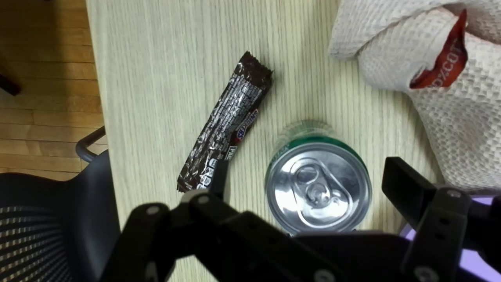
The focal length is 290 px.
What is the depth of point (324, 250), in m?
0.086
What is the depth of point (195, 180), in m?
0.239
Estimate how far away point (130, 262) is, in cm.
8.1
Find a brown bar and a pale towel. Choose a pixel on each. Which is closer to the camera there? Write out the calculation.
Brown bar: at (226, 122), depth ≈ 22.3 cm
Pale towel: at (468, 129), depth ≈ 18.7 cm
Compare the depths: 18.7 < 22.3
Closer to the camera: pale towel
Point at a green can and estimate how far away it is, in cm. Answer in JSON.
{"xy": [319, 192], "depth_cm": 14.8}
